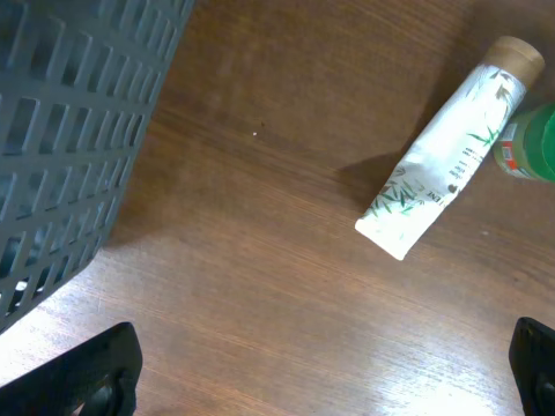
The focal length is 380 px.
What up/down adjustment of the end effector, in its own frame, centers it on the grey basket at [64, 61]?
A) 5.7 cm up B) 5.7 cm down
A
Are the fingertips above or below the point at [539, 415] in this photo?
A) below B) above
B
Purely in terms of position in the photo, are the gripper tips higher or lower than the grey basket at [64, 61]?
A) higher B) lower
B
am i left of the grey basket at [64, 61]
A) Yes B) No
B
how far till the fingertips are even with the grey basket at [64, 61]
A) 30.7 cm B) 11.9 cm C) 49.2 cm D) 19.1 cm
B
